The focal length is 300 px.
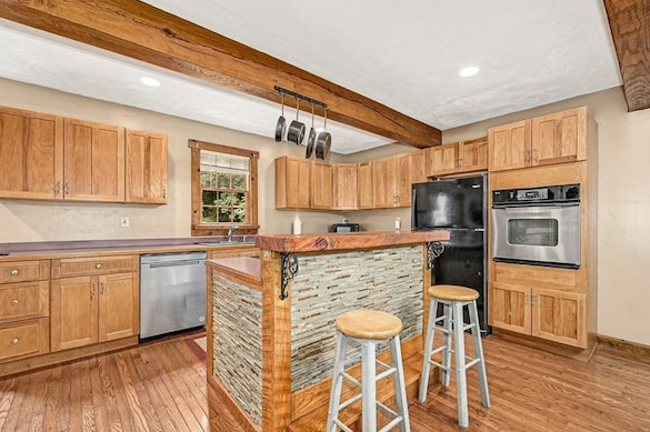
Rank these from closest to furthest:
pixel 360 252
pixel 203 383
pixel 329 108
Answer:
pixel 360 252, pixel 203 383, pixel 329 108

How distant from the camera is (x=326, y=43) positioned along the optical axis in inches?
85.7

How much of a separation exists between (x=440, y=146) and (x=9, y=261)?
4.65m

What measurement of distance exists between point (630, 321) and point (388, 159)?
3285 millimetres

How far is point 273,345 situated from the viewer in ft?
4.99

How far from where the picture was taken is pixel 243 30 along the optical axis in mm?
2025

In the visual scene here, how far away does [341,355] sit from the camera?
4.90 ft

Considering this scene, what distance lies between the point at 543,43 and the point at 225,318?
3034mm

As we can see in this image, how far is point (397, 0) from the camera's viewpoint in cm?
177

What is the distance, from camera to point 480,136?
3.89 m

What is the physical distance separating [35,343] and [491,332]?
14.4 feet

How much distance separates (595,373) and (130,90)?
5.04 meters

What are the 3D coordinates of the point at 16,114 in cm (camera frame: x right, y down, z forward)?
(-277, -91, 263)

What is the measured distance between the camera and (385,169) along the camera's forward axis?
15.8ft

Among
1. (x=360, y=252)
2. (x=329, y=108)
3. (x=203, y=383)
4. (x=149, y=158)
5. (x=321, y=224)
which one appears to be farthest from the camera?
(x=321, y=224)

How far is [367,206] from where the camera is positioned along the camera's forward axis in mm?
5087

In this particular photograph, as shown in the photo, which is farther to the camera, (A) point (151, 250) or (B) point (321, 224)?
(B) point (321, 224)

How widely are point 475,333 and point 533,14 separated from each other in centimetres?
212

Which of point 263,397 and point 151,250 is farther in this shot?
point 151,250

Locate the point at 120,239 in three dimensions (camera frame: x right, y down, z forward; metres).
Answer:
(-2.34, 0.27, 3.39)

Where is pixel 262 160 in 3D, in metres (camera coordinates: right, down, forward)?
(-0.99, -0.88, 4.70)

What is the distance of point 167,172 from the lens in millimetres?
3569
